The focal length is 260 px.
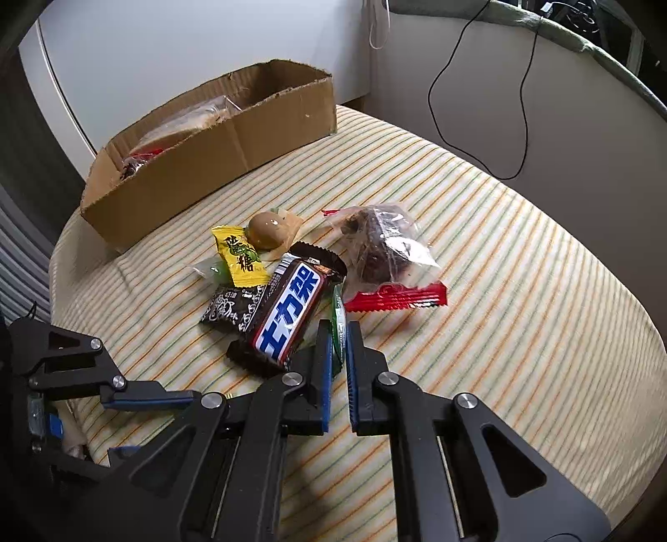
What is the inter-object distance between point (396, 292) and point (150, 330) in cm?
16.0

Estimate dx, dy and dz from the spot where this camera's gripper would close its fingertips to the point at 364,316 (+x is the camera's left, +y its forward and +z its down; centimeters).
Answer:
(-1.5, 0.9, -0.8)

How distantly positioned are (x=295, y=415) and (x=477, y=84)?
53.4 centimetres

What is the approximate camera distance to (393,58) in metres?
0.416

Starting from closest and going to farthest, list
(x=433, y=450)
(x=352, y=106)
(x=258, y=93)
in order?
(x=433, y=450) → (x=258, y=93) → (x=352, y=106)

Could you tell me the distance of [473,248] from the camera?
0.154m

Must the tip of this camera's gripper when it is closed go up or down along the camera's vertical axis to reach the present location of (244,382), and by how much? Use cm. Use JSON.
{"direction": "down", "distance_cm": 2.8}

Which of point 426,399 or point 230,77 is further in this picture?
point 230,77

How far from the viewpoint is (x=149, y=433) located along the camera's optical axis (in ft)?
0.332

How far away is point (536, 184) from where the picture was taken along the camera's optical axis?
38.5cm

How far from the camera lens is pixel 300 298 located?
127 millimetres

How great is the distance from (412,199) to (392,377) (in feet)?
0.450

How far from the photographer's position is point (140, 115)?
0.259m

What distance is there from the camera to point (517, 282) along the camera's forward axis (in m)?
0.138

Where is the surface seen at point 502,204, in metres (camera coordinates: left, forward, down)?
(-0.134, 0.172, -0.048)

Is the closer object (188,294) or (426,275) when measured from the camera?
(426,275)

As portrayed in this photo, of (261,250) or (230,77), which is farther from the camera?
(230,77)

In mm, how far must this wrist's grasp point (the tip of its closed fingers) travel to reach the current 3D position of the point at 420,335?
44

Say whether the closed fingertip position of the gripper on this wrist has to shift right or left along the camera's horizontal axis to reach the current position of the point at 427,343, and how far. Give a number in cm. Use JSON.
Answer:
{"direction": "right", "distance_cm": 4.8}

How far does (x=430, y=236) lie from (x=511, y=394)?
11.3cm

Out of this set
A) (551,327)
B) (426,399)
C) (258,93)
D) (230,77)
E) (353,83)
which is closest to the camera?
(426,399)

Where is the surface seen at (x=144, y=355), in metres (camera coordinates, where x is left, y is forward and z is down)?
(0.128, 0.128, 0.061)

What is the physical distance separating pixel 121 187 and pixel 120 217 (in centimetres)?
3.0

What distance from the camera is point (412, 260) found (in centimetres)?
12.4

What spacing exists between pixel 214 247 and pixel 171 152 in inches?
3.14

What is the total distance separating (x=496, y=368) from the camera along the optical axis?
113 mm

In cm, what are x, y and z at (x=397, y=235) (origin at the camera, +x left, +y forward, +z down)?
(-3.2, 13.1, -1.5)
